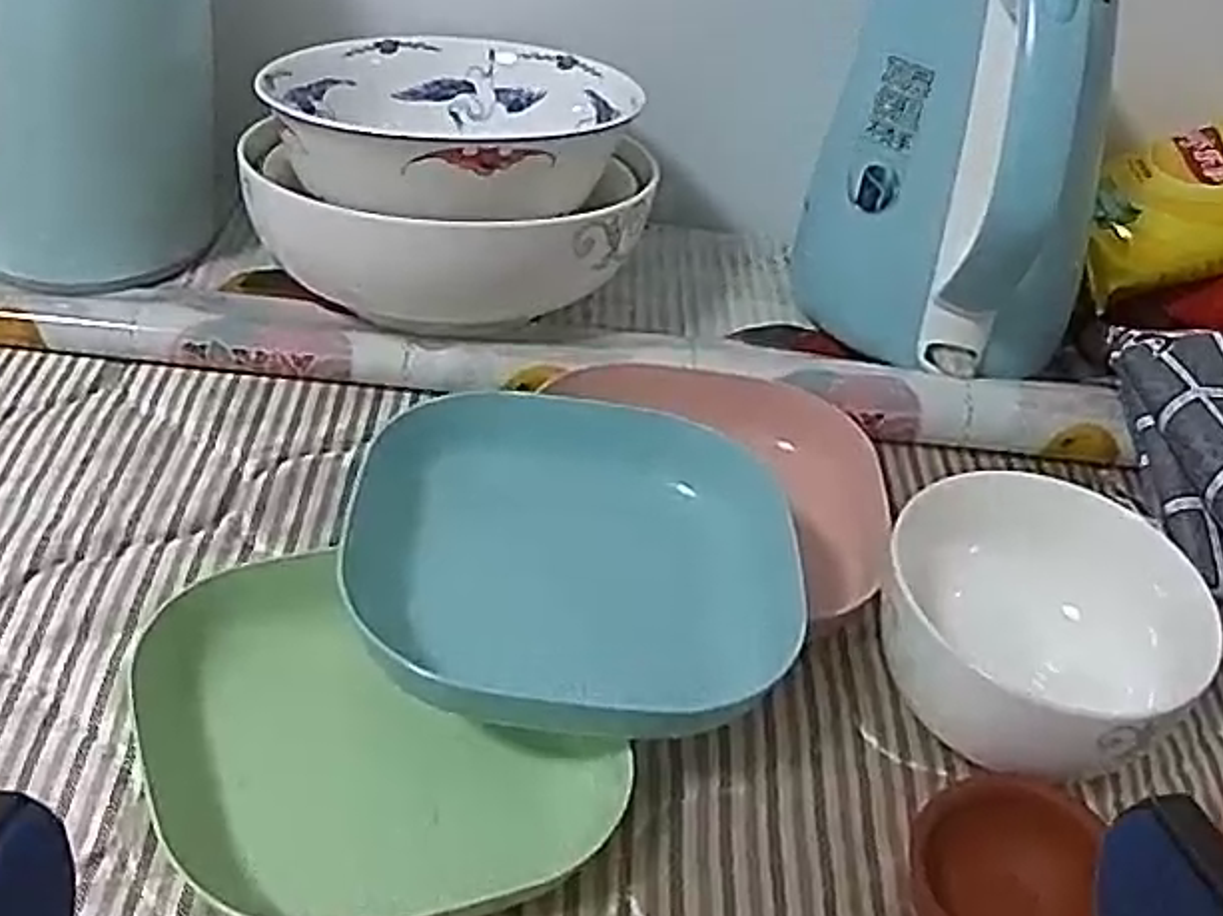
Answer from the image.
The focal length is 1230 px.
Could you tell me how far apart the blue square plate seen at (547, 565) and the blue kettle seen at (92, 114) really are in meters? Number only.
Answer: 0.30
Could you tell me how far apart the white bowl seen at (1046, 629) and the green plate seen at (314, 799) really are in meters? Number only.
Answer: 0.27
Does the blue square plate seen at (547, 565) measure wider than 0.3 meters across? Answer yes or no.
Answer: no
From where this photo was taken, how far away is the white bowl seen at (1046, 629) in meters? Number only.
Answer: 0.43
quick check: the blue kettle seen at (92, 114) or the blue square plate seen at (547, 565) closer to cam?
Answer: blue square plate
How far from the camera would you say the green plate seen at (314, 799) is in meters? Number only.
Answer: 0.35
